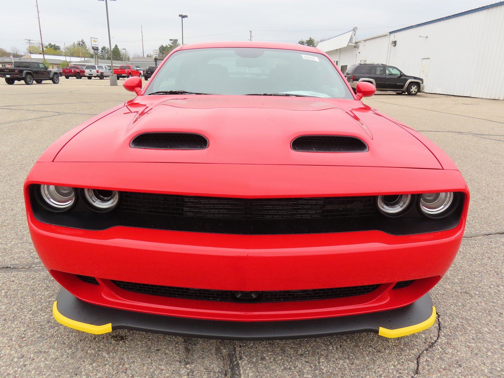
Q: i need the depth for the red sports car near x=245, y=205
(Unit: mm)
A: About 1870 mm.
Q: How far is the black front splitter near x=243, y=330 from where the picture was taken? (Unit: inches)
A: About 74.6 in.
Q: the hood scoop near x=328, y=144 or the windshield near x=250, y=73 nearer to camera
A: The hood scoop.
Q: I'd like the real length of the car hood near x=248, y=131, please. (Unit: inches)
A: About 64.2 in.
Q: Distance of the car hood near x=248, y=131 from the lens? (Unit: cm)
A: About 202.3 cm.
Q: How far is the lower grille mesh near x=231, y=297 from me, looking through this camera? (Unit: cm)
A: About 195.7 cm.
